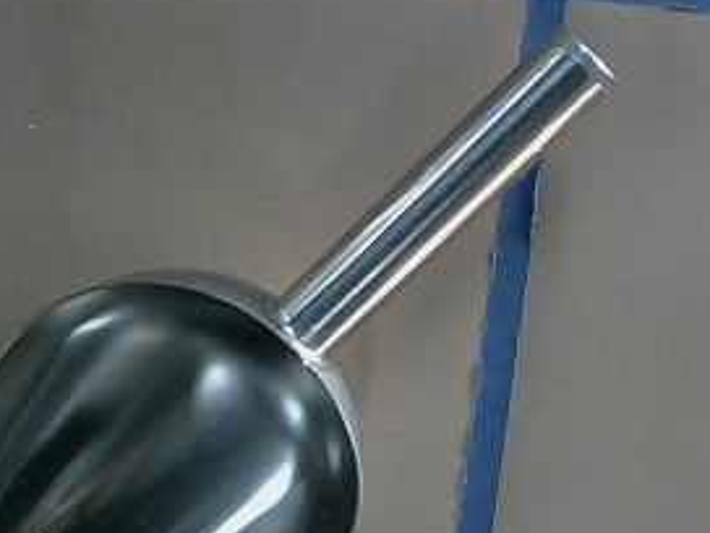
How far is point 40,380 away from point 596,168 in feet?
0.50

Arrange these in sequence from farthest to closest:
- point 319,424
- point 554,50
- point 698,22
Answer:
point 698,22, point 319,424, point 554,50

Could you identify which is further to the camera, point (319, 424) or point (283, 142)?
point (283, 142)

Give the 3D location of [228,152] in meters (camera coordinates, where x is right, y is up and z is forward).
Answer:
(-0.034, 0.030, 0.323)

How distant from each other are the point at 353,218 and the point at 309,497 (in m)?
0.07

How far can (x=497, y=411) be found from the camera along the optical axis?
1.078 ft

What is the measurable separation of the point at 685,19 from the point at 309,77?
100mm

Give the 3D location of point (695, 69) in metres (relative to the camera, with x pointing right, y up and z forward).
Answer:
(0.090, 0.052, 0.315)

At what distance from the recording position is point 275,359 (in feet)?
0.94

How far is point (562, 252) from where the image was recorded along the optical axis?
32.3cm

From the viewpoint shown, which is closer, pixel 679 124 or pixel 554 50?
pixel 554 50

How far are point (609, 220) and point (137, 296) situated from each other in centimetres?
12.6

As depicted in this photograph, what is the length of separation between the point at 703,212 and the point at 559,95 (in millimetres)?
78

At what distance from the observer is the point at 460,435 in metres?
0.33

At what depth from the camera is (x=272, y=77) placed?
0.32 meters

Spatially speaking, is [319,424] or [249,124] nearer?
[319,424]

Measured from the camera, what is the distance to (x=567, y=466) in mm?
330

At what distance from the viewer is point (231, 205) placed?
1.067ft

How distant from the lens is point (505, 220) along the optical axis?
0.32 m

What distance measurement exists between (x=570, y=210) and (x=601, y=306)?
0.03 meters

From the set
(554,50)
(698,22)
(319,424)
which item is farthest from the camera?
(698,22)

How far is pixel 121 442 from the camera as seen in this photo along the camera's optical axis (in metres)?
0.30

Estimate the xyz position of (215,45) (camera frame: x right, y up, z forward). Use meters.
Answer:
(-0.037, 0.059, 0.318)
